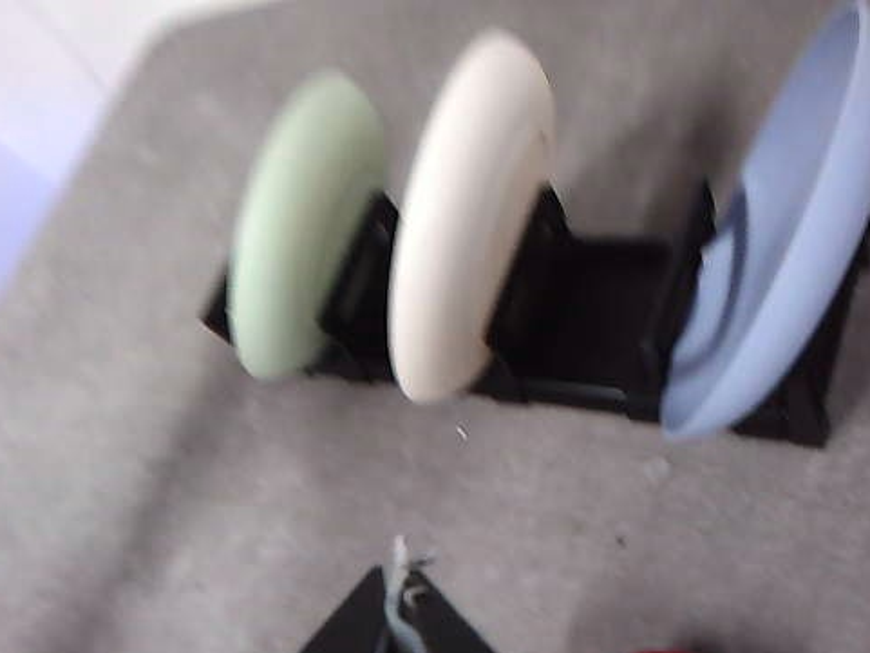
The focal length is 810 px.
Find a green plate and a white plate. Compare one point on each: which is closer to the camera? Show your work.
Green plate: at (321, 167), depth ≈ 46.1 cm
White plate: at (478, 179), depth ≈ 39.3 cm
Comparison: 39.3 < 46.1
Answer: white plate
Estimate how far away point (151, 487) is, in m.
0.657
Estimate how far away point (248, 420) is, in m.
0.633
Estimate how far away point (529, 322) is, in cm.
51.3
